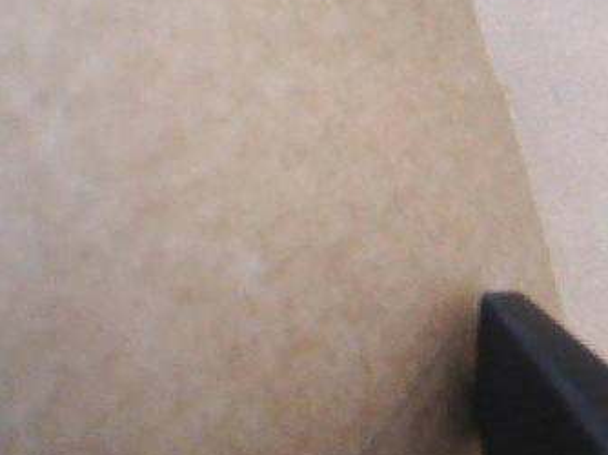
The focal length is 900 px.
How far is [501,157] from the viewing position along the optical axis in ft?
0.515

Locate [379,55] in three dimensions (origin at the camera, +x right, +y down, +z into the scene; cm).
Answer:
(1.0, -2.2, 11.6)

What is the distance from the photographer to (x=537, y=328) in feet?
0.348

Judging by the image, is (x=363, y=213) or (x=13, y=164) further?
(x=363, y=213)

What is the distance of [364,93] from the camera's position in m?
0.110

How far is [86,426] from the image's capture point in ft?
0.212

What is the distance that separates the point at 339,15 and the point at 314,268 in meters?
0.033

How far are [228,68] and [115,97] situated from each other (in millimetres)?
17

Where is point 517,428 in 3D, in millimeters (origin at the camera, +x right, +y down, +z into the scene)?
(23, 22, 103)

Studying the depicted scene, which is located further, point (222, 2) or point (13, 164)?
point (222, 2)

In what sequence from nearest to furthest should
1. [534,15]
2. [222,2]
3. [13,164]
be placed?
[13,164], [222,2], [534,15]

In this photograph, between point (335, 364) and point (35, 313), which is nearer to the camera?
point (35, 313)

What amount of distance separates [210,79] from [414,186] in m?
0.046

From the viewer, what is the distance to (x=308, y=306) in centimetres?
9.2

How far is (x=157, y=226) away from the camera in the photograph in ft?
0.238

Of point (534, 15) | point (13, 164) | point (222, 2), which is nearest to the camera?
point (13, 164)

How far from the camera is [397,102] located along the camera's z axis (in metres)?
0.119

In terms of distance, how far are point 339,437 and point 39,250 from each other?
4.4 cm

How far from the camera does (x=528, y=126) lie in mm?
168

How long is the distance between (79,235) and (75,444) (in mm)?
14

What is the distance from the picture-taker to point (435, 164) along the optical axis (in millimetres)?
128

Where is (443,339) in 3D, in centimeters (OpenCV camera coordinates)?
(1.8, 1.5, 12.2)
